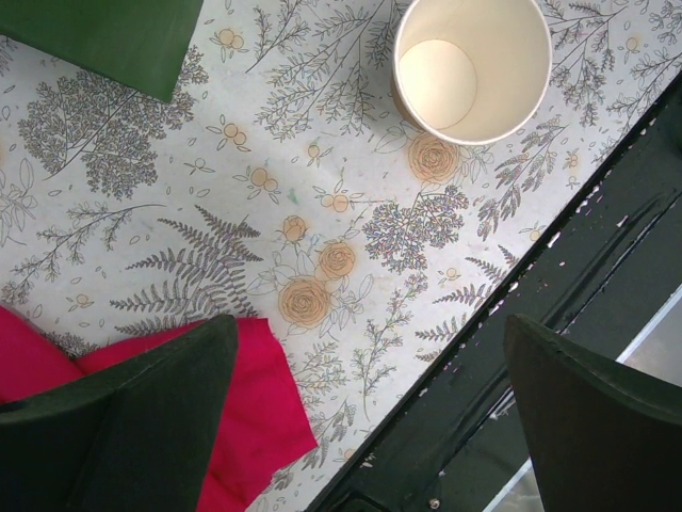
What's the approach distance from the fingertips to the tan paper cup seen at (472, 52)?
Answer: 228 mm
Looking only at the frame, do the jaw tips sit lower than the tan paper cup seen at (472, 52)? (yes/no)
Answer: yes
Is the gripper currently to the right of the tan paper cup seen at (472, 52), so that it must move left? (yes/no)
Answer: no
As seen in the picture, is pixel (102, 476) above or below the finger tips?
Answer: below
